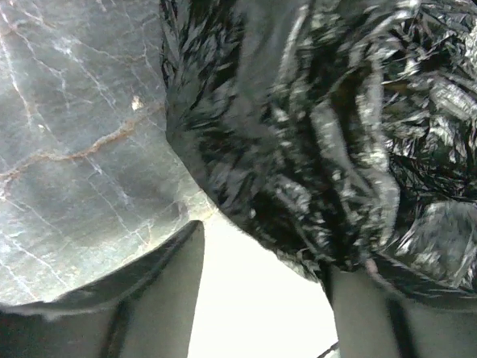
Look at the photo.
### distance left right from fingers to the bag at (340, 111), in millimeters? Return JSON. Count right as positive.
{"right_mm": 20}

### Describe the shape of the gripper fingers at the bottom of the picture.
They are dark, blurry and elongated, reaching up from the bottom edge.

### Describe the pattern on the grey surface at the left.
It has a marble-like pattern of thin pale veins with a few brownish ones.

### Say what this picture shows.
A close-up shows crumpled, shiny black plastic that looks like a bag beside a grey veined surface, with a white area below and dark gripper fingers at the bottom edge.

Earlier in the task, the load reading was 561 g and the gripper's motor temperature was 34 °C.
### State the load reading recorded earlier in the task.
The load reading was 561 g.

